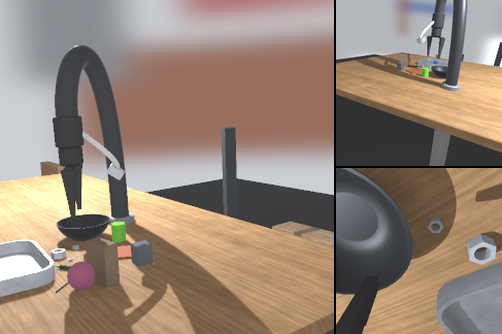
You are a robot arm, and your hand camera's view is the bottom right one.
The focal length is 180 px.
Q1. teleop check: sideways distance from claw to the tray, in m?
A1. Right: 0.093 meters

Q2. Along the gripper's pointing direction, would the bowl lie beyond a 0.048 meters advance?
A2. Yes

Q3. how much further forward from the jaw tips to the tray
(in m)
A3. 0.092 meters

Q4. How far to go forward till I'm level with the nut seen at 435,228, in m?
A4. 0.093 meters

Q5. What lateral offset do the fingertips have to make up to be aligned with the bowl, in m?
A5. Left: 0.113 meters

